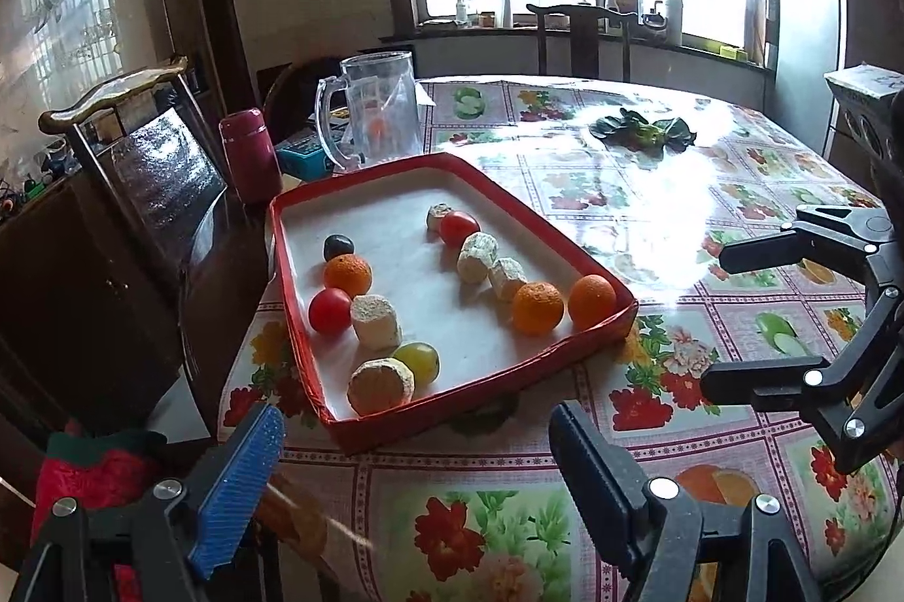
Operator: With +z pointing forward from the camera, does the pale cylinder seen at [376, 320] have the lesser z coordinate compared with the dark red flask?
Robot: yes
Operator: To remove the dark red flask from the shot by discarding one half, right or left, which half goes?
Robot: left
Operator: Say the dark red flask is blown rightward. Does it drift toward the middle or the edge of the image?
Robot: the middle
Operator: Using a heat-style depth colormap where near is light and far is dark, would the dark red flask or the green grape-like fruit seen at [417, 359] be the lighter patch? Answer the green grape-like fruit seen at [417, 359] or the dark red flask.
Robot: the green grape-like fruit
